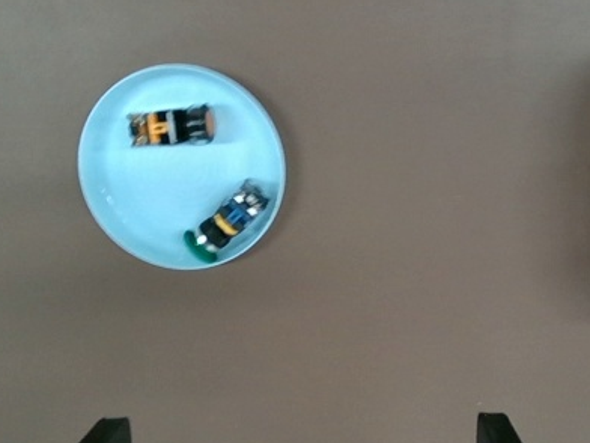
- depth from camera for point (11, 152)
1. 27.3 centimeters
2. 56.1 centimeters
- 2
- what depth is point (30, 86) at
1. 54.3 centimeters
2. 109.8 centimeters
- 1
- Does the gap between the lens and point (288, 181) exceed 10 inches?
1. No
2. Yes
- 2
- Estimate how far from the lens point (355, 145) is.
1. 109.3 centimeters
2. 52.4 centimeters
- 2
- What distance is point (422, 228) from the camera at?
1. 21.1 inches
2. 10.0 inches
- 1
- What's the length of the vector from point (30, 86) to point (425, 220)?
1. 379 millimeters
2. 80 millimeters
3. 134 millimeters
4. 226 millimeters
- 1
